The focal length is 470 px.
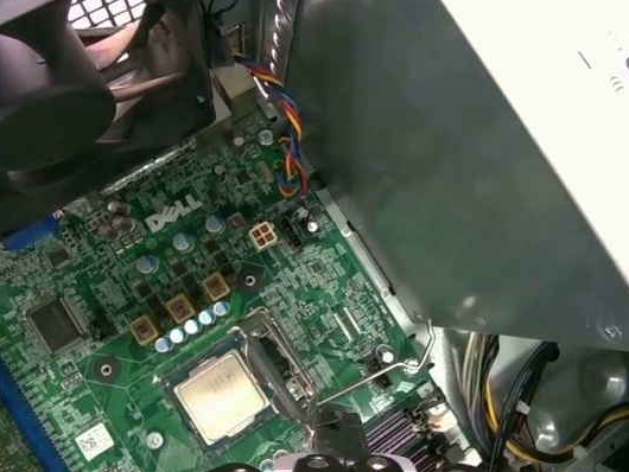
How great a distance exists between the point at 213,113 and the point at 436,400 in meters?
0.160

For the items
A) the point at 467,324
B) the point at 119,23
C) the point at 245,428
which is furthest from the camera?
the point at 245,428

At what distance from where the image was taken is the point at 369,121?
0.514 ft

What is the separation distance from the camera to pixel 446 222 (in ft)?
0.484

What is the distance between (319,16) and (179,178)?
11.0cm

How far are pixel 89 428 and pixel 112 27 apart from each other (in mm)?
164

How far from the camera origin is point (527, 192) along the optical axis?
4.12 inches

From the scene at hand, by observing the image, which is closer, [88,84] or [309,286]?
[88,84]

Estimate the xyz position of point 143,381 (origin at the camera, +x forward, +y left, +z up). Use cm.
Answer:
(20.9, 7.7, -6.6)

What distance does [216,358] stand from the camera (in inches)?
8.23

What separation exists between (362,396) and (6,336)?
0.163 meters

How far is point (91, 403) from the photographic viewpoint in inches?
8.04

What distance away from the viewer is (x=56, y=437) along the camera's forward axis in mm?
200

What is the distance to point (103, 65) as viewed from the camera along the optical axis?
0.412 ft

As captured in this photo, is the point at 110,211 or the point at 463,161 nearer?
the point at 463,161

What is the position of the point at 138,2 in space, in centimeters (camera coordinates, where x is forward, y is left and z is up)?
(15.0, 5.6, 7.5)

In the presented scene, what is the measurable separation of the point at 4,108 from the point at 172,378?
0.138 metres

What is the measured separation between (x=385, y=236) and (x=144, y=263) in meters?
0.107

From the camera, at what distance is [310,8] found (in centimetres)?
14.9

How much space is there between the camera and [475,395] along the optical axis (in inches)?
8.59

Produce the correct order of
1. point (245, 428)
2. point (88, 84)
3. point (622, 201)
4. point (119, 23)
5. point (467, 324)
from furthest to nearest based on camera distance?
point (245, 428) → point (467, 324) → point (119, 23) → point (88, 84) → point (622, 201)

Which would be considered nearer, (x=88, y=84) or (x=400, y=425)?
(x=88, y=84)

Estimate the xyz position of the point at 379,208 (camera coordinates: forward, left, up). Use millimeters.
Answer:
(193, -26, 11)
